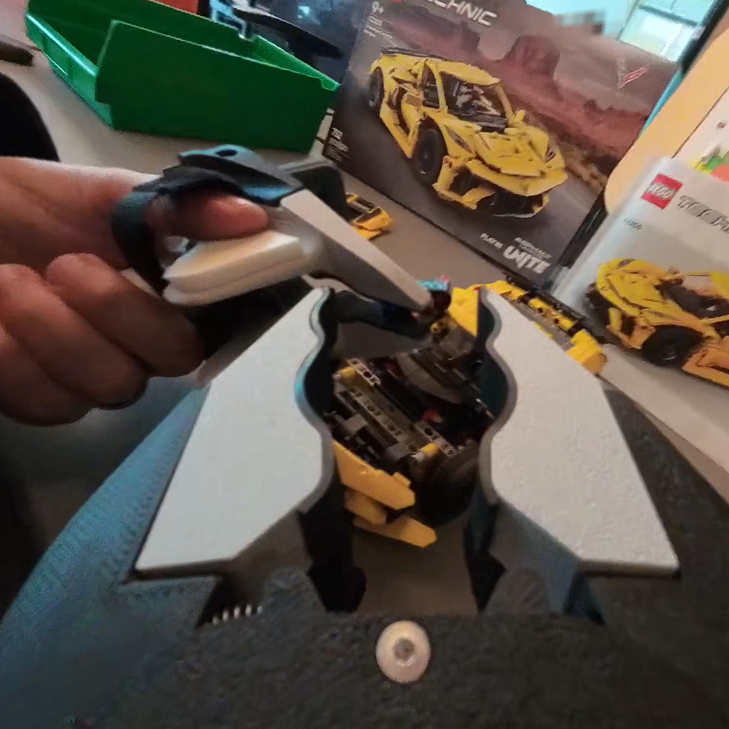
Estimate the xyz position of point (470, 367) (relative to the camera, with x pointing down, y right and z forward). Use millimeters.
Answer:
(1, 67, 271)

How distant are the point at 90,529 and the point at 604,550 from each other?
7.4cm

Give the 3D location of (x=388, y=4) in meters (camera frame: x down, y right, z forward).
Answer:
(-0.456, 0.035, 0.545)

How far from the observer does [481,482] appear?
73 millimetres

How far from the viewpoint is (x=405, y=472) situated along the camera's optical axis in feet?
0.746

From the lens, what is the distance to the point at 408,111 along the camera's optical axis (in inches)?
22.44

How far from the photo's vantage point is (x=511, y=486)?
0.071 meters

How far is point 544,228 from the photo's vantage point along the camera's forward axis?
515 mm

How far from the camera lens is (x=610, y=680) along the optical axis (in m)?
0.047

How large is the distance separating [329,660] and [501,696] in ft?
0.060

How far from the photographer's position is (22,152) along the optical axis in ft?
0.739

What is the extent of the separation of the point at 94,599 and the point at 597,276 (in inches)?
17.72

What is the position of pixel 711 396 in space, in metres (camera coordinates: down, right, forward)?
(0.027, 0.303, 0.363)

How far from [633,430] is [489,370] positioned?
0.033m

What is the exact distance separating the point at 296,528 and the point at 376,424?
0.176 meters

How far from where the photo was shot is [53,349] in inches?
6.21

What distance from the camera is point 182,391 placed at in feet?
0.836
